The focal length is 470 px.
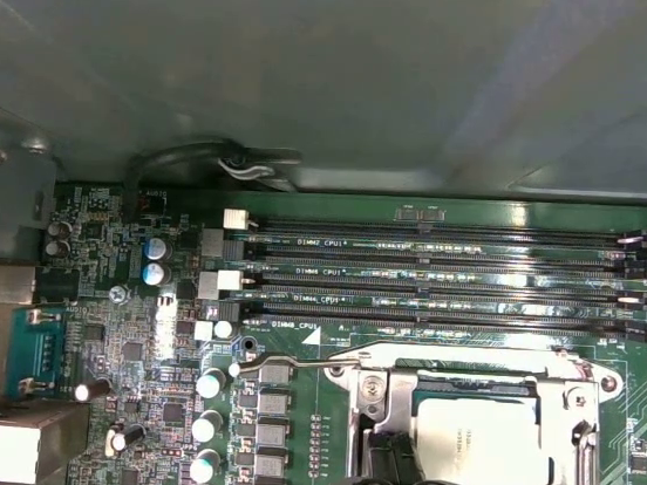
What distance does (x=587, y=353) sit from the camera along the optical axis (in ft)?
0.533

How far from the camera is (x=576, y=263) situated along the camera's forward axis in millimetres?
164

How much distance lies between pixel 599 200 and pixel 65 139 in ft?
0.573

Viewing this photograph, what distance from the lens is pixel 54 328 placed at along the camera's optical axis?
0.553 ft

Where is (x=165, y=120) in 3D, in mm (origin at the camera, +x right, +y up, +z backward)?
(-38, 29, -109)

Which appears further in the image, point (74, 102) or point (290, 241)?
point (290, 241)

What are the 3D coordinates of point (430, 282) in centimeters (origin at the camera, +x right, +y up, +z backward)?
(3.8, -1.4, -16.6)

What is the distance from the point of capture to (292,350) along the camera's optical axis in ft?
0.546

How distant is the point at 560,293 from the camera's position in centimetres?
16.3

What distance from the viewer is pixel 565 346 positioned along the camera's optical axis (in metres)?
0.162

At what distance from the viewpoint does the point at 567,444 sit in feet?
0.504

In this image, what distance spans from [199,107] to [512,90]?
0.212 feet

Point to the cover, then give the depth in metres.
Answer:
(402, 400), 0.156 metres

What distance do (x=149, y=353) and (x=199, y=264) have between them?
0.037m

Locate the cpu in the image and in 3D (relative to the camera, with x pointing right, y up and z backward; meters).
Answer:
(476, 456), at (0.051, -0.071, -0.154)

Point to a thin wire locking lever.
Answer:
(293, 364)

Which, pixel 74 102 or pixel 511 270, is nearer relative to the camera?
pixel 74 102

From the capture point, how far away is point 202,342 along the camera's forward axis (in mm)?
168

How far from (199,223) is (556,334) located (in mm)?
134
